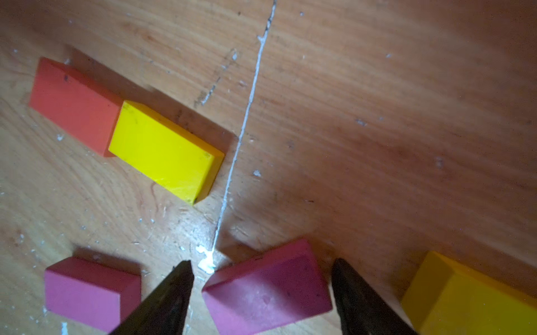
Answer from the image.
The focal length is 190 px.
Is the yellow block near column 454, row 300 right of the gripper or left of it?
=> The answer is right.
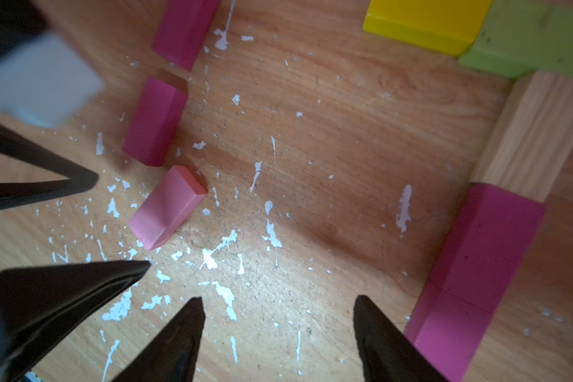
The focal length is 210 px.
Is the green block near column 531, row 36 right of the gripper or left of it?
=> The answer is right.
